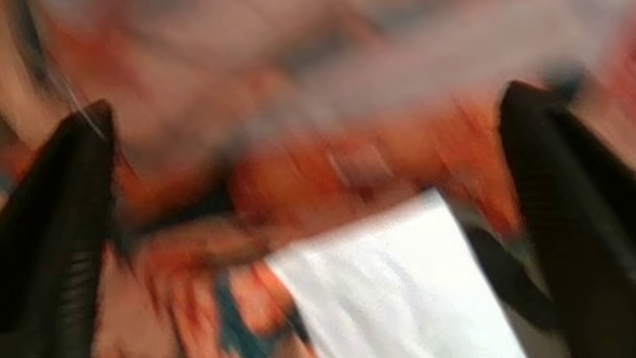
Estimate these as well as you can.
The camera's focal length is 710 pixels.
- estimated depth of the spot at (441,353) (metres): 0.728
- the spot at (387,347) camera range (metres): 0.704
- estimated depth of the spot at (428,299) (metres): 0.755
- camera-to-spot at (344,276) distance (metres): 0.719
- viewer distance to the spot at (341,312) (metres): 0.698
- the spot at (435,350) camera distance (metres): 0.725
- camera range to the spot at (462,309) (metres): 0.769
